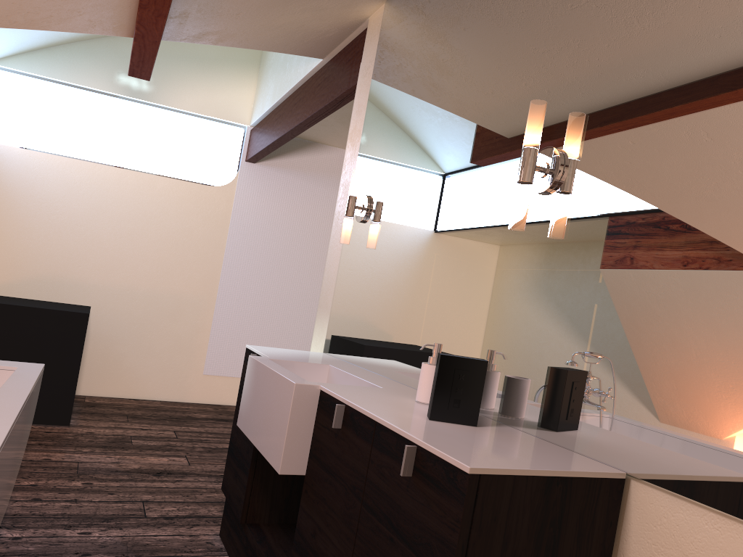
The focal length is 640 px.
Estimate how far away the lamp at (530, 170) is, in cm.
164.0
